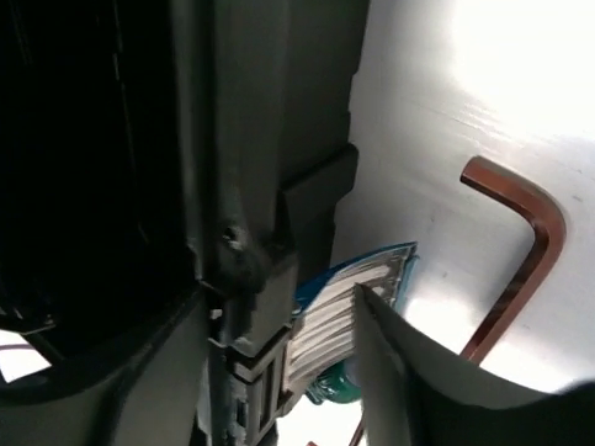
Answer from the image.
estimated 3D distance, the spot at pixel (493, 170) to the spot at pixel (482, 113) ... 0.02 m
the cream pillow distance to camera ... not in view
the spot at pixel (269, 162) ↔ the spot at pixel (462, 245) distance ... 0.12 m
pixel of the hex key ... (540, 263)
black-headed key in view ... no
